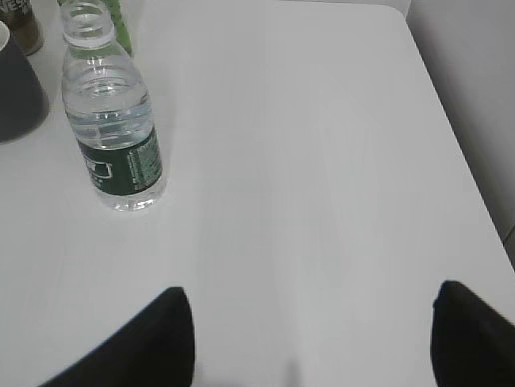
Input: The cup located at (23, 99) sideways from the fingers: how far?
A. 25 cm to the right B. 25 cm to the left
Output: B.
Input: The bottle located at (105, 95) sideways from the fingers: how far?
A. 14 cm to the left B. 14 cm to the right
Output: A.
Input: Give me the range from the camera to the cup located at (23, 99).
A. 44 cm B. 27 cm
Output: A.
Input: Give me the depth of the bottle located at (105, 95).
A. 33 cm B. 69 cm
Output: A.
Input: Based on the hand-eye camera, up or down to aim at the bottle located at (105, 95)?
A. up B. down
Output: A.
